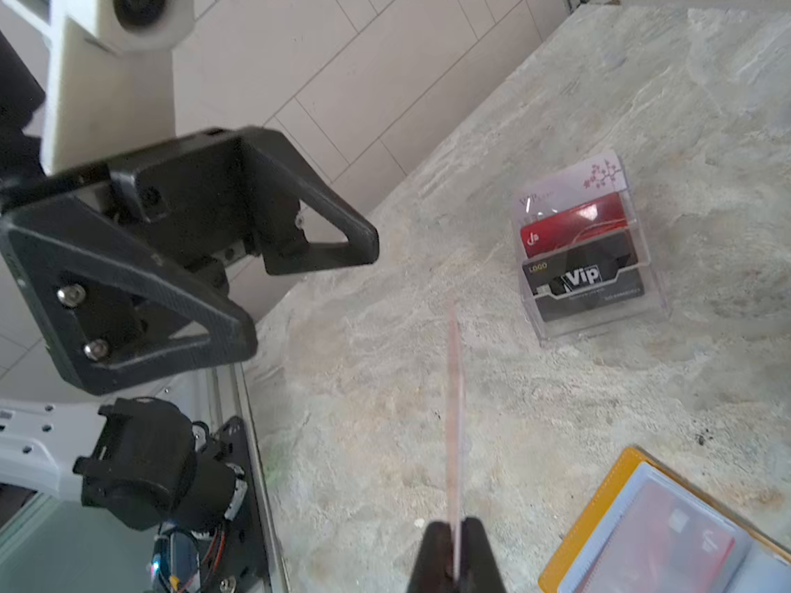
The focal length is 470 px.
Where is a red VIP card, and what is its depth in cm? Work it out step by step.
Location: (591, 219)
Endpoints: (522, 242), (622, 208)
Size in pixels = √((622 - 522)² + (242 - 208)²) = 106 px
Physical size ≈ 8.6 cm
Distance from the camera = focal length × physical size / size in pixels = 470 × 8.6 / 106 = 38.1 cm
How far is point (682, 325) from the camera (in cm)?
35.2
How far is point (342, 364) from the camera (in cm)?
53.8
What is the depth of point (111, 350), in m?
0.168
